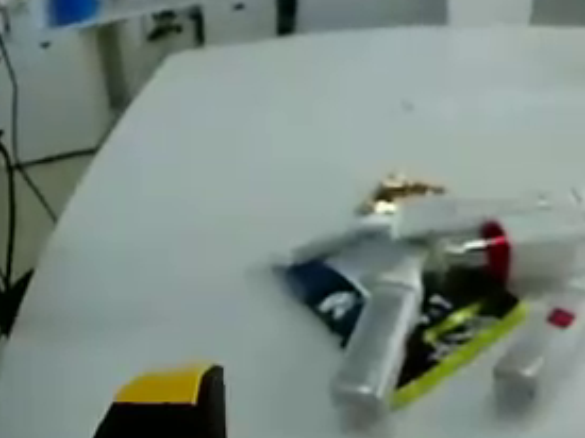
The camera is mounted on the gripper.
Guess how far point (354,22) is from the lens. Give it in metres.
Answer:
I'd say 1.202 metres.
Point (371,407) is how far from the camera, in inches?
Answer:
Close to 8.3 inches.
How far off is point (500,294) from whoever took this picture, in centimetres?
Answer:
28.1 centimetres or so.
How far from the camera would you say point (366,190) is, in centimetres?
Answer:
Roughly 42.1 centimetres.
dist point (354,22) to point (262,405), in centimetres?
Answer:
Straight line: 117.5 centimetres.
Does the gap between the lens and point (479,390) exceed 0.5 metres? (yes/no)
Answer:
no
